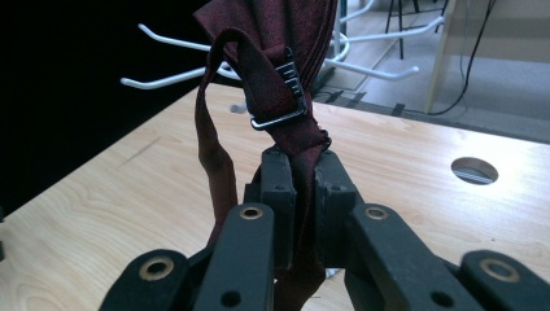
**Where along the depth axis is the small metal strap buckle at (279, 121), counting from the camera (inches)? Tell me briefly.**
I'd say 3.8 inches.

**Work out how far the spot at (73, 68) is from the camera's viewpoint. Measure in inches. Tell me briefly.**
It's roughly 25.0 inches from the lens.

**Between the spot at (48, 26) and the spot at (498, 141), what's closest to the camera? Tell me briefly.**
It's the spot at (498, 141).

